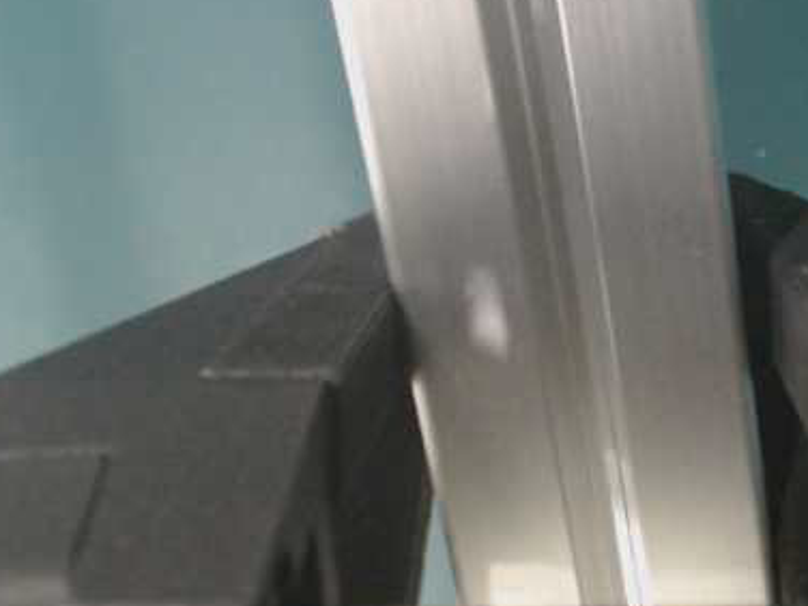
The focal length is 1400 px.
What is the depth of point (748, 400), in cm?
12.7
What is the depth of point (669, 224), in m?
0.122
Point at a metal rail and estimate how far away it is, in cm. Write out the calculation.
Pixel: (516, 123)
Opposite edges: (360, 129), (709, 79)
Size in pixels = √((709 − 360)² + (129 − 79)²) = 353 px
Actual size ≈ 3.0 cm
Distance = focal length × actual size ÷ size in pixels = 1400 × 3.0 ÷ 353 = 11.9 cm
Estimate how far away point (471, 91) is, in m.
0.116
